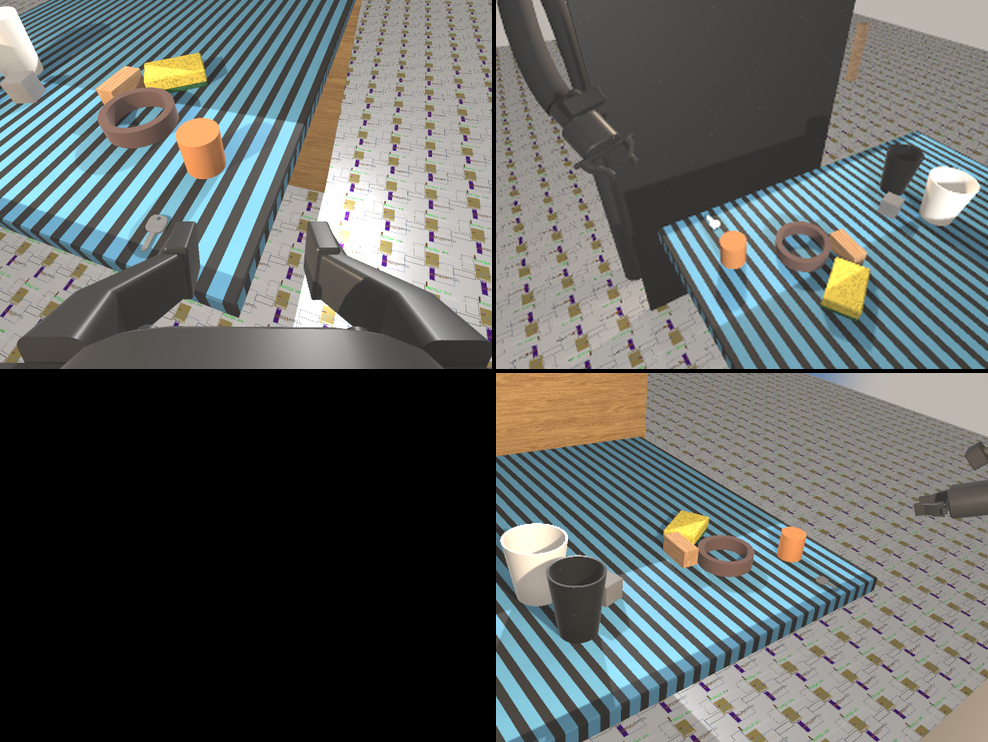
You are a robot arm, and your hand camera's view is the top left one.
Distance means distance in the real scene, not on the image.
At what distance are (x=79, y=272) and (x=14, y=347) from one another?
0.28 metres

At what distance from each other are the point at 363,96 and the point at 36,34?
5.048ft

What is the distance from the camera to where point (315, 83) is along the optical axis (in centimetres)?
41.1

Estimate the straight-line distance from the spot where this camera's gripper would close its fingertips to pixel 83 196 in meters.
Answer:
0.27

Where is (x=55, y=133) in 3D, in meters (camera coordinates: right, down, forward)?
(-0.255, -0.068, 0.389)

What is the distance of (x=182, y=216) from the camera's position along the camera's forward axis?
0.28 meters

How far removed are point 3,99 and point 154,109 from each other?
0.26m

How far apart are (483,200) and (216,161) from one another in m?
1.29

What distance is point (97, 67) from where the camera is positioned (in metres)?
0.50

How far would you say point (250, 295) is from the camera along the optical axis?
3.254 feet

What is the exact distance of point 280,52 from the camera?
0.48 meters

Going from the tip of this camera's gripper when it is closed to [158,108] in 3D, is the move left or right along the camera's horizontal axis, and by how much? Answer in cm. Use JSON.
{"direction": "left", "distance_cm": 12.5}

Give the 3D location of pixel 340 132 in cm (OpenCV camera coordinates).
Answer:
(48.0, -26.4, 147.9)

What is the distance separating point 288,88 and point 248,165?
0.15 m

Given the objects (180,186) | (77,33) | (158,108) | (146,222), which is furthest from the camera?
(77,33)

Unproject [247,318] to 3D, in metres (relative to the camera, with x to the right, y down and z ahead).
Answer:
(0.006, 0.436, 0.945)

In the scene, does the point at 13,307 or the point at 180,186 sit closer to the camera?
the point at 180,186

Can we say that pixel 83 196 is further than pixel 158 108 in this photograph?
No

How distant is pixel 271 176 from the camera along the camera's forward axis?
30.6 centimetres

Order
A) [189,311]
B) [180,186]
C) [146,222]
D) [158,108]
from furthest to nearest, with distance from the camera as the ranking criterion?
1. [189,311]
2. [158,108]
3. [180,186]
4. [146,222]

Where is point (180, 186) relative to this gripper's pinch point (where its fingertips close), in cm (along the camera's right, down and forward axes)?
(-7.2, -1.9, 20.6)

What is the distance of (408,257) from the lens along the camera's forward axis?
3.380 ft

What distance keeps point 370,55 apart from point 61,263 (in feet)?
6.92

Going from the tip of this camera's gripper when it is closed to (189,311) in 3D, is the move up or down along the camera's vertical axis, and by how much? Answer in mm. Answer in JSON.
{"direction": "down", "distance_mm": 406}

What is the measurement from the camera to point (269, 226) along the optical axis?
287mm

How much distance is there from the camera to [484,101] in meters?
1.54
